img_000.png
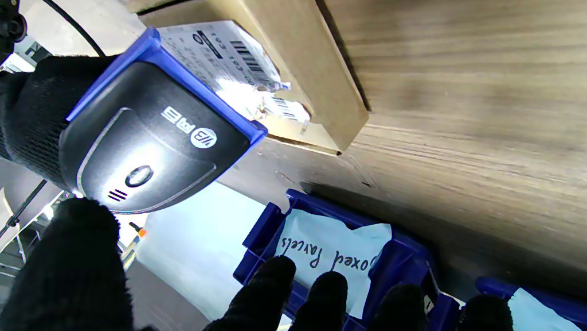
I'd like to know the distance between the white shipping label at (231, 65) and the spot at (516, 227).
Going straight from the white shipping label at (231, 65) to the spot at (516, 227) covers 20.9 cm.

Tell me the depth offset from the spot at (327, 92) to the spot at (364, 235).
Subtracting the depth of the spot at (327, 92) from that of the spot at (364, 235) gives 17.9 cm.

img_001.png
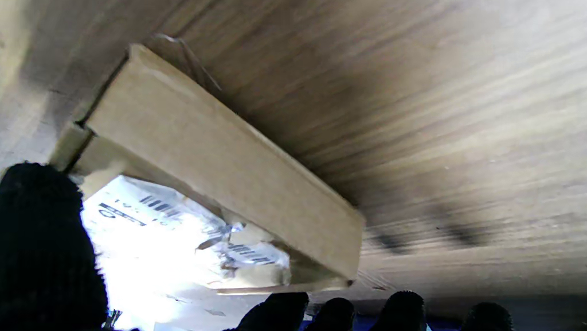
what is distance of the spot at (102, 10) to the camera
In this image, the depth of the spot at (102, 10) is roughly 8.8 cm.

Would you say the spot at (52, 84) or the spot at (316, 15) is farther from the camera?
Between the spot at (316, 15) and the spot at (52, 84), the one that lies farther from the camera is the spot at (52, 84).

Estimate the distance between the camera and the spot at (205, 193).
The estimated depth of the spot at (205, 193) from the camera is 8.6 cm.

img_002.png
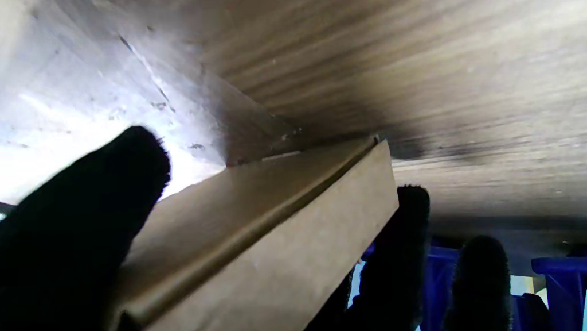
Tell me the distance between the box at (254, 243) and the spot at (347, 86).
The spot at (347, 86) lies at a distance from the box at (254, 243) of about 6.1 cm.

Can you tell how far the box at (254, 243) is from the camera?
Along the camera's viewing axis, the box at (254, 243) is 7.0 cm out.

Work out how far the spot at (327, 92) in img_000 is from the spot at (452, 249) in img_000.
The vector from the spot at (327, 92) in img_000 to the spot at (452, 249) in img_000 has a length of 23.7 cm.

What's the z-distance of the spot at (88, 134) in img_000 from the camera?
From where the picture was taken, the spot at (88, 134) in img_000 is about 13.2 cm away.

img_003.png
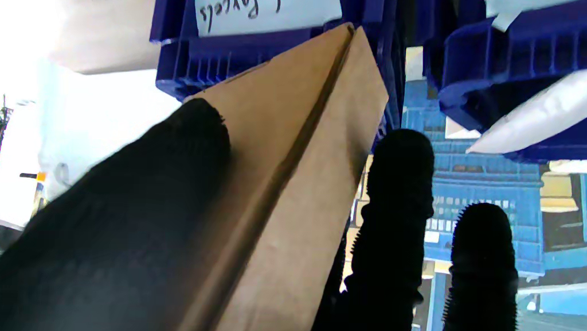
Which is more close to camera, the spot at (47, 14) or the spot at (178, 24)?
Of the spot at (47, 14) and the spot at (178, 24), nearest the camera position is the spot at (178, 24).

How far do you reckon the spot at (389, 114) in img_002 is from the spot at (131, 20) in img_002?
The spot at (389, 114) in img_002 and the spot at (131, 20) in img_002 sit about 8.7 cm from each other.

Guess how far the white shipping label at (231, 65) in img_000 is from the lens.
The camera sees the white shipping label at (231, 65) in img_000 at a depth of 16.8 cm.

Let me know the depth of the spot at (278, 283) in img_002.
The distance between the lens and the spot at (278, 283) in img_002 is 7.4 cm.

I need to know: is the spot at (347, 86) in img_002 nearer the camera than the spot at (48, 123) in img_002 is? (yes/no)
Yes.

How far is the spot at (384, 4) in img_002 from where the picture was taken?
The distance from the camera to the spot at (384, 4) in img_002 is 7.4 cm.

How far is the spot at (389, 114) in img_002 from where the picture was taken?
The range from the camera to the spot at (389, 114) in img_002 is 11.4 cm.

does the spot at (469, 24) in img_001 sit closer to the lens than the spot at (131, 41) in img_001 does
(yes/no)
Yes.

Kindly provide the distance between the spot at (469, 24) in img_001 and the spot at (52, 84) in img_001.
A string stretched from the spot at (469, 24) in img_001 to the spot at (52, 84) in img_001 would measure 13.5 cm.

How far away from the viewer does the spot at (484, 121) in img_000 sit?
Measured from the camera, the spot at (484, 121) in img_000 is 14.7 cm away.

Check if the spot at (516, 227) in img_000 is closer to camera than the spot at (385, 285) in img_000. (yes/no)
Yes.

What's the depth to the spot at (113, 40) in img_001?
The distance between the lens and the spot at (113, 40) in img_001 is 9.5 cm.

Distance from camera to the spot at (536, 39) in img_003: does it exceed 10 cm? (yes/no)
Yes.

